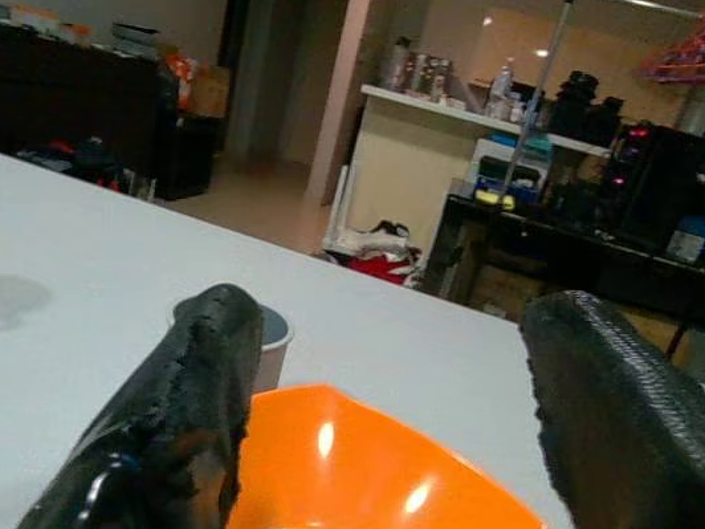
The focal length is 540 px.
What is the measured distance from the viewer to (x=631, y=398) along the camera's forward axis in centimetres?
6.6

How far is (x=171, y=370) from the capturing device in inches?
2.76

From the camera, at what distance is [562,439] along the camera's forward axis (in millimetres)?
82

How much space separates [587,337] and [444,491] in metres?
0.25

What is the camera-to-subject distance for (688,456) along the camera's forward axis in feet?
0.19

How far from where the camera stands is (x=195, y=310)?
8.7 cm

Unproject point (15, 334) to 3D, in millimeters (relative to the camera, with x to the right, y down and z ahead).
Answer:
(-280, 58, 445)

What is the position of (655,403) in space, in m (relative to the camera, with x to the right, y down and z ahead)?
(0.037, 0.017, 0.065)

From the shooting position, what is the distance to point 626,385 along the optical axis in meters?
0.07

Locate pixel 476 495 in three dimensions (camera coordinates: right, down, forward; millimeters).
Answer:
(69, 128, 295)

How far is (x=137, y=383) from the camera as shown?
0.07m

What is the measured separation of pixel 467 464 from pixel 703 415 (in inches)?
10.40

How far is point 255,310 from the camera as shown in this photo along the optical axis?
0.325ft

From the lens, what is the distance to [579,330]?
0.267 feet

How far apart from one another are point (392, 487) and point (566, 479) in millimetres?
254
